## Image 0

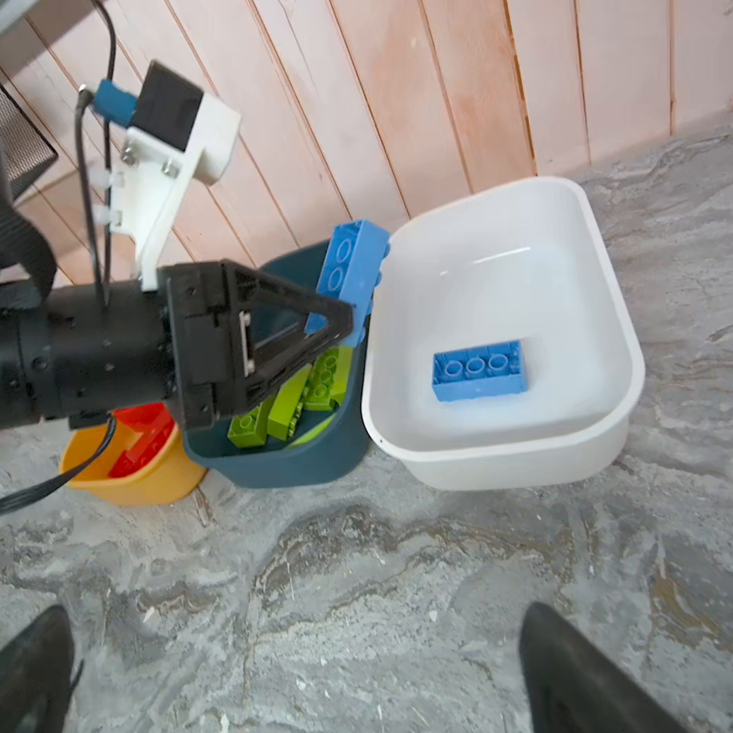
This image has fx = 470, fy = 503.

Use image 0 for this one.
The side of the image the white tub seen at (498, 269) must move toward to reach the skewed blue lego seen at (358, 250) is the left.
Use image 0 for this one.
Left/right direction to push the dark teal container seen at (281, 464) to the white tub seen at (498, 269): right.
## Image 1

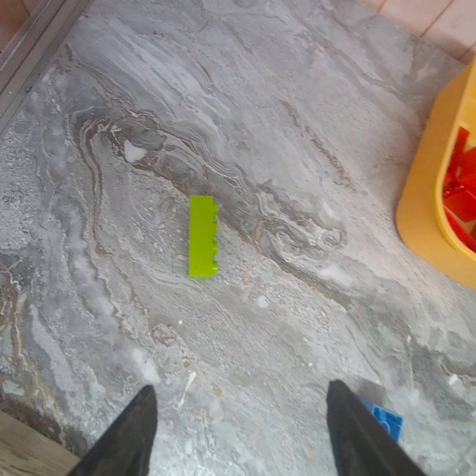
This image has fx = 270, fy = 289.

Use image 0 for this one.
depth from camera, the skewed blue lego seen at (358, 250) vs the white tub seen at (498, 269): closer
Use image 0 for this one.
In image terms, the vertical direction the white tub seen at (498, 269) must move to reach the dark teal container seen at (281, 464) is down.
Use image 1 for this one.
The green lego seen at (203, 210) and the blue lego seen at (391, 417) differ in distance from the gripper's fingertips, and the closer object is the green lego.
